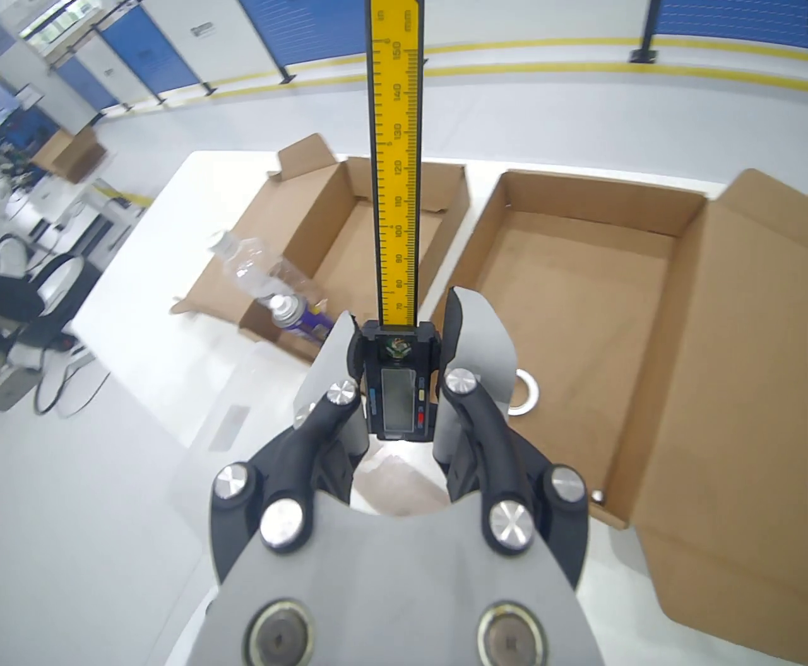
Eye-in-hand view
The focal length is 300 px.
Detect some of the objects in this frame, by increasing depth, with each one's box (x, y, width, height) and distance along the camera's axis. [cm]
small metal part: [477, 603, 68, 63], 4.4 cm
small metal part: [489, 500, 46, 51], 5.6 cm
small metal part: [259, 498, 45, 50], 5.6 cm
small metal part: [551, 465, 35, 38], 6.8 cm
small metal part: [213, 464, 36, 36], 6.9 cm
small metal part: [445, 368, 32, 27], 8.3 cm
small metal part: [326, 378, 32, 28], 8.6 cm
white ring: [508, 368, 32, 48], 31.5 cm
clear plastic bottle: [210, 231, 116, 81], 34.7 cm
open cardboard box: [171, 134, 298, 226], 47.6 cm

